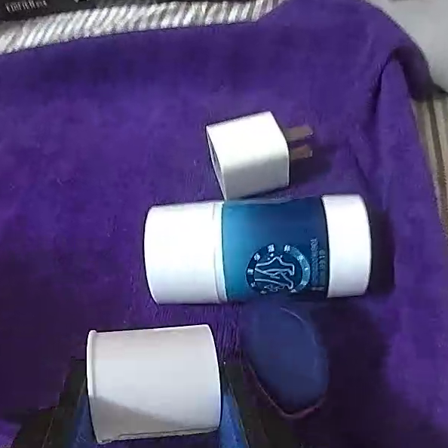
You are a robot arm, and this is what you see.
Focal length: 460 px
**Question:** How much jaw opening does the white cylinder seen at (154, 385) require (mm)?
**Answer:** 32 millimeters

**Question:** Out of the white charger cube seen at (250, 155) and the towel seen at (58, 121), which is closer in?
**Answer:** The white charger cube

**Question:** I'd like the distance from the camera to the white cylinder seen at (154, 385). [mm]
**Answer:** 106 millimeters

